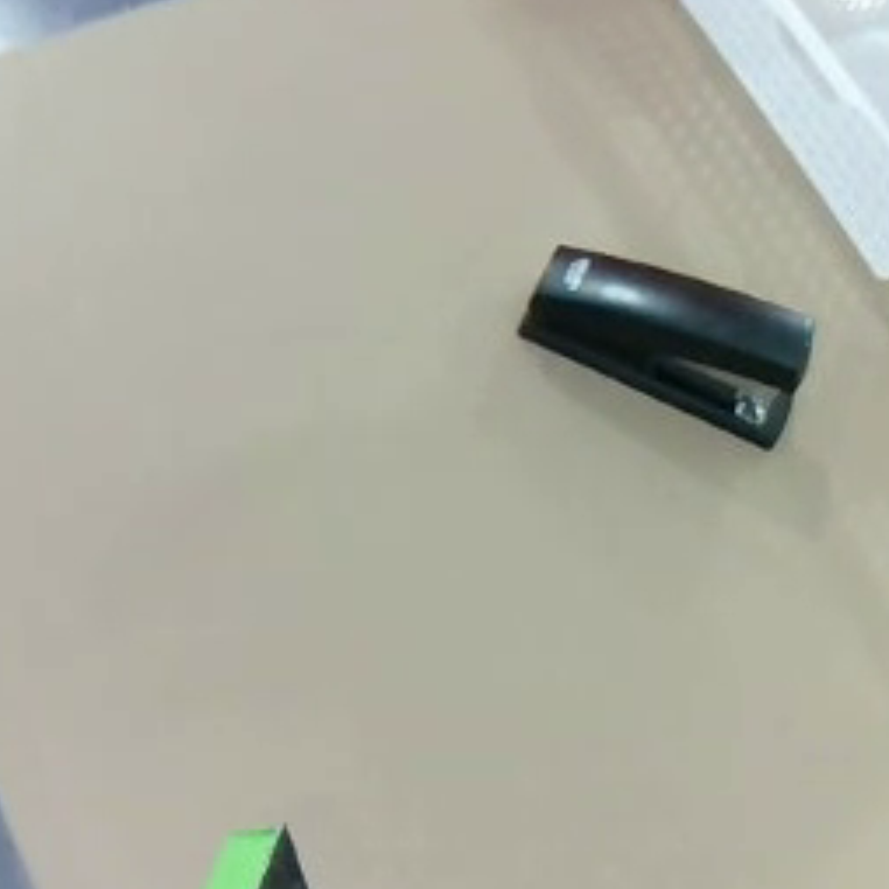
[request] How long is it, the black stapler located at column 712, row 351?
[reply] approximately 110 millimeters
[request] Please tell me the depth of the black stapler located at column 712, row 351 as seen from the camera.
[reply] approximately 496 millimeters
